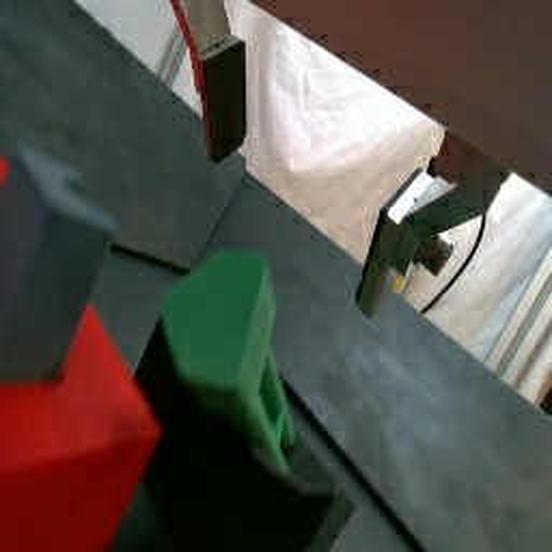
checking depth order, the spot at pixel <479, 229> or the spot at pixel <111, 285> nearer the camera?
spot at pixel <111, 285>
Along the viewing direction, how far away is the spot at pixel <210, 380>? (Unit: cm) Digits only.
11.1
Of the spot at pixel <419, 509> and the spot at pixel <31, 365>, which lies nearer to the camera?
spot at pixel <31, 365>
